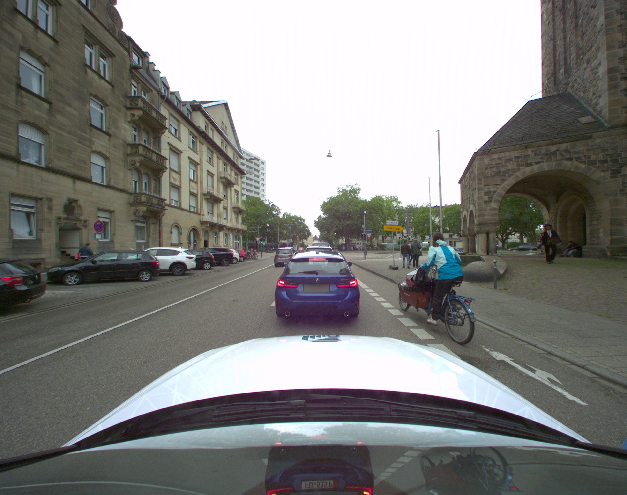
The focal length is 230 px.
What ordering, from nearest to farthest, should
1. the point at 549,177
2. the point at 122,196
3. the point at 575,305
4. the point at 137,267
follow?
the point at 575,305 < the point at 137,267 < the point at 549,177 < the point at 122,196

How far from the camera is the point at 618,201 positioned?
37.5 feet

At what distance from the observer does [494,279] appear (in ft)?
27.9

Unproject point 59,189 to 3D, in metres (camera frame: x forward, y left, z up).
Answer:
(12.98, 14.28, 3.11)

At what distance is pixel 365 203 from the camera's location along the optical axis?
68.1 meters

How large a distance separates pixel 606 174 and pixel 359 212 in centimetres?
5556

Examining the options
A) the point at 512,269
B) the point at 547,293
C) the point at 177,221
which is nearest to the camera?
the point at 547,293

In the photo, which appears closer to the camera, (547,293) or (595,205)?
(547,293)

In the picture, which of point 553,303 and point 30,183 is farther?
point 30,183

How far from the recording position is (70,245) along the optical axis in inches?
568

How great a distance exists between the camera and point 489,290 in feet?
24.1

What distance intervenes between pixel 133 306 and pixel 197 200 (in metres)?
24.5

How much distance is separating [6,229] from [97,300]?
26.6 feet

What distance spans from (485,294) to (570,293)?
2079 mm

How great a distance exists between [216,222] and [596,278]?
3267cm

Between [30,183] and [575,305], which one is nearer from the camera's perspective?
[575,305]

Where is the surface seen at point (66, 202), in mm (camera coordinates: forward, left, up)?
(13331, 14290, 2421)

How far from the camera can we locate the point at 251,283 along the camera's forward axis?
10.2m

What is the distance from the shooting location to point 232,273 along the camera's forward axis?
1538 centimetres

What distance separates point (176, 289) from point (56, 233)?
9505 mm

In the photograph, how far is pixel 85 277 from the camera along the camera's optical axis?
10.2 m

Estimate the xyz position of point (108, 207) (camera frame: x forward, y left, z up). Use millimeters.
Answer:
(15961, 14233, 2555)

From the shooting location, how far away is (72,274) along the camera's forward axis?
9.97 metres
